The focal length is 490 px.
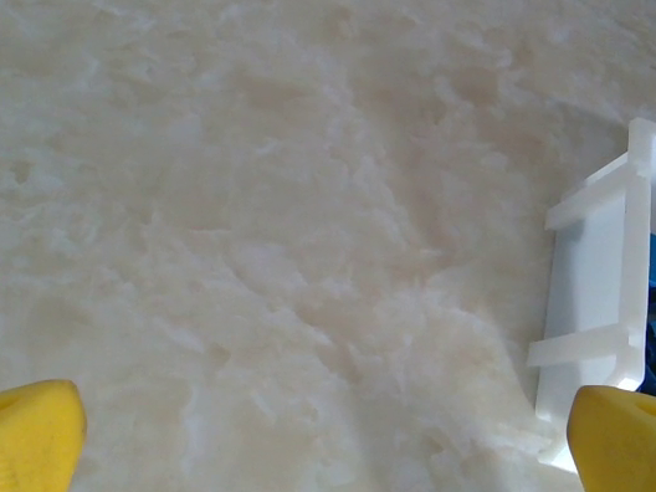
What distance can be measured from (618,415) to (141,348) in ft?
0.717

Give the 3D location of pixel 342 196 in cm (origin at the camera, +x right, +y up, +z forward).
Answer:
(0.9, 3.0, 29.7)

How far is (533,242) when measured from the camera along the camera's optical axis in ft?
1.031

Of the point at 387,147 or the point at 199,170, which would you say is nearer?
the point at 199,170

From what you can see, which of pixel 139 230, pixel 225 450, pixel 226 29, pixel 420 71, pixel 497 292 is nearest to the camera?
pixel 225 450

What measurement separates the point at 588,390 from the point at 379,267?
19.7 centimetres

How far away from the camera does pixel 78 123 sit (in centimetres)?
27.7

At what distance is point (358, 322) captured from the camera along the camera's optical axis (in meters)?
0.274

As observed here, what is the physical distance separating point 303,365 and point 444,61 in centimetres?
23.6

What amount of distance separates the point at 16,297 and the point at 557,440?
0.285 metres

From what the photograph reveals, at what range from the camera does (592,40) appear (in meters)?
0.388

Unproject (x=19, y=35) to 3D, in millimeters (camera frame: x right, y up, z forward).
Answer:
(-187, 128, 287)

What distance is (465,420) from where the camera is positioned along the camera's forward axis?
10.56 inches

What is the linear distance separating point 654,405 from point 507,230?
0.241 metres

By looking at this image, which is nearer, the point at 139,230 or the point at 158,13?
the point at 139,230

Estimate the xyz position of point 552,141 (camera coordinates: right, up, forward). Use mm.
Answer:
(159, 75, 345)

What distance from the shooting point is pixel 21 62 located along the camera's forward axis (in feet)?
0.925

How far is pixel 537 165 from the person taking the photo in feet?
1.100

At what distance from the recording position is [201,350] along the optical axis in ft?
0.826

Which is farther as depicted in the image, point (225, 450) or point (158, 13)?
point (158, 13)

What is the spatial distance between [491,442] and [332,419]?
0.089 m

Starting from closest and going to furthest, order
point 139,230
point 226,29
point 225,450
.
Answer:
point 225,450 → point 139,230 → point 226,29

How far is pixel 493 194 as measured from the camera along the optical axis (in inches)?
12.60
